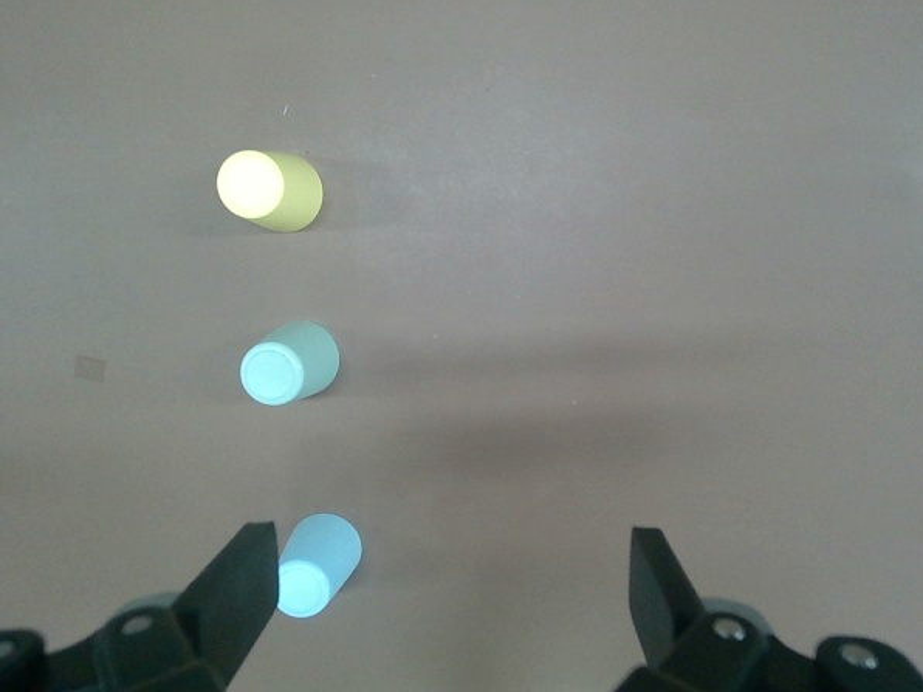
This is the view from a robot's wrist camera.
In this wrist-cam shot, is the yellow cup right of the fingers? No.
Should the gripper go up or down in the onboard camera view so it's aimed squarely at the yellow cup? up
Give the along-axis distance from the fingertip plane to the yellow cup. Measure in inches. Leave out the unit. 14.1
